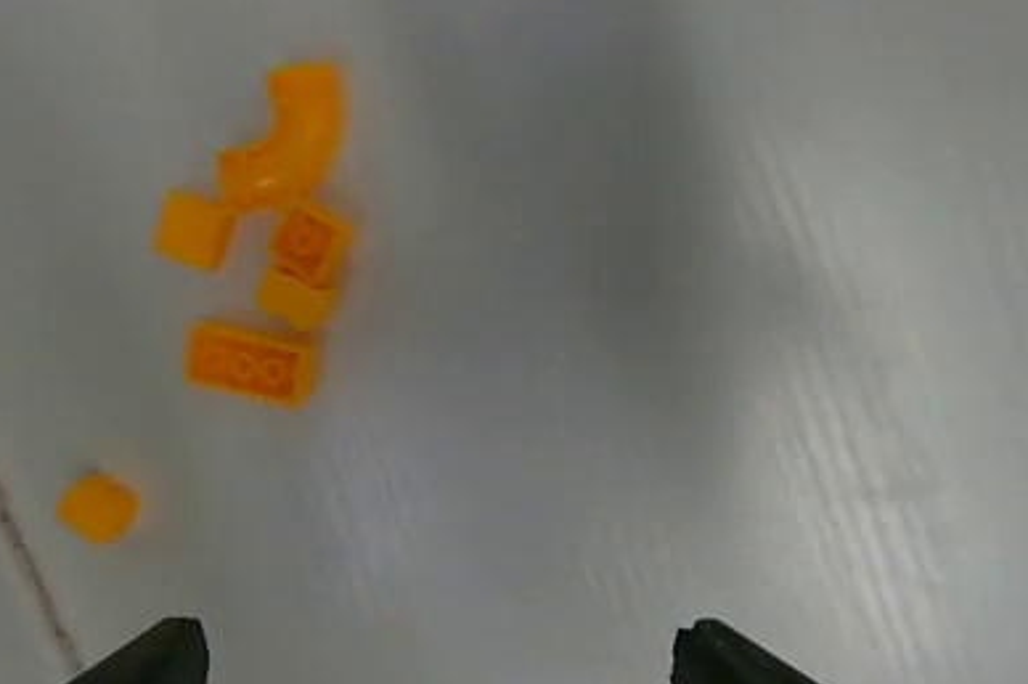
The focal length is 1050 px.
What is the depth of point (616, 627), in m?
0.273
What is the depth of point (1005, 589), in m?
0.250
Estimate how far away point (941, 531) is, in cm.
25.0
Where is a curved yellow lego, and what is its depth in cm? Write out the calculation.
Location: (282, 168)
Edges: (244, 209), (336, 63)
Apparent span = √((336 - 244)² + (209 - 63)²) = 173 px
Physical span ≈ 4.1 cm
Depth = focal length × physical span / apparent span = 1050 × 4.1 / 173 = 24.9 cm
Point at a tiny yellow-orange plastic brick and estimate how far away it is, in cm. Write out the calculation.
Location: (234, 359)
Edges: (189, 350), (316, 375)
Apparent span = √((316 - 189)² + (375 - 350)²) = 129 px
Physical span ≈ 3.3 cm
Depth = focal length × physical span / apparent span = 1050 × 3.3 / 129 = 26.9 cm
